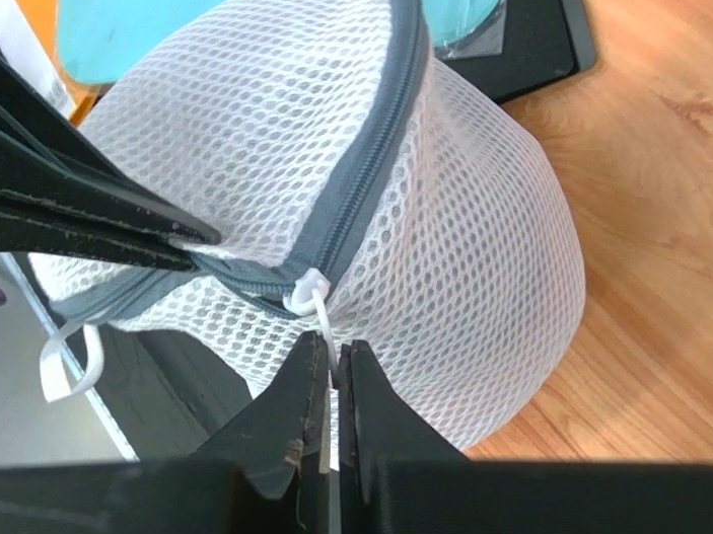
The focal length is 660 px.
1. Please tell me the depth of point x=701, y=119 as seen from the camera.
Approximately 26 cm.
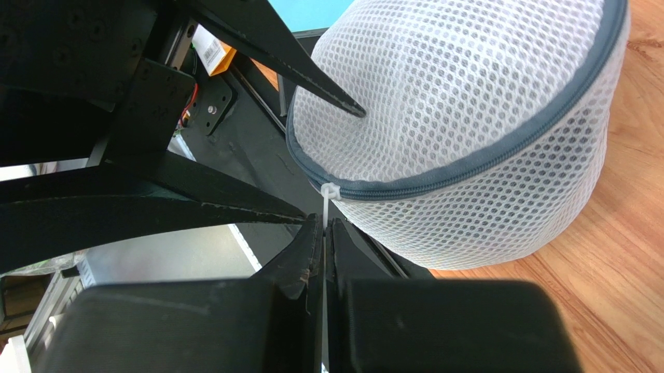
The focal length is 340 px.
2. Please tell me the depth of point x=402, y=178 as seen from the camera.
Approximately 14 cm.
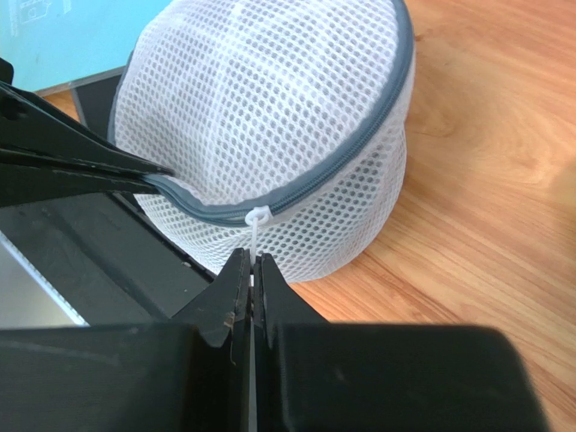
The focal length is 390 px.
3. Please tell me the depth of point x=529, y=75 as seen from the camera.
Approximately 24 cm.
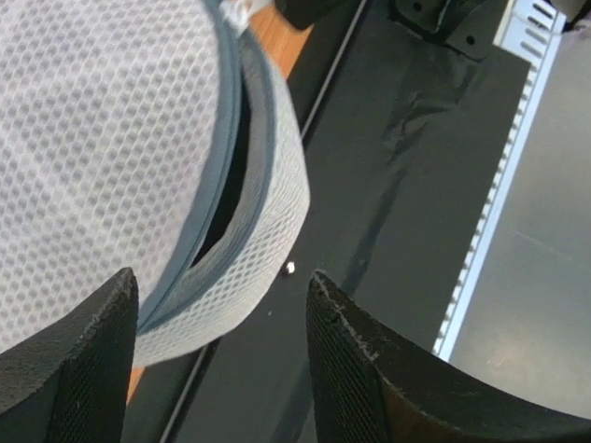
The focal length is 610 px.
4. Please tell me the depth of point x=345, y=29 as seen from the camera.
Approximately 37 cm.
